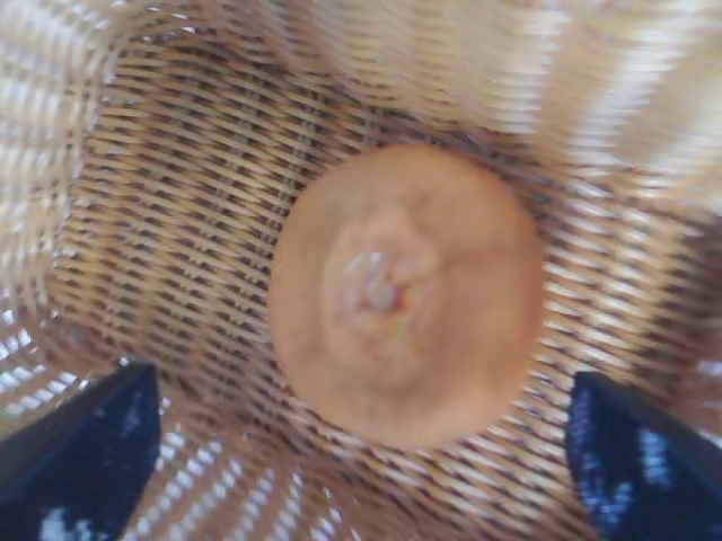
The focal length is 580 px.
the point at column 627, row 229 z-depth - 207 mm.
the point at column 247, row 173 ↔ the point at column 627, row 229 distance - 144 mm.
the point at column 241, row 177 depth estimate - 232 mm.
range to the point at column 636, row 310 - 205 mm.
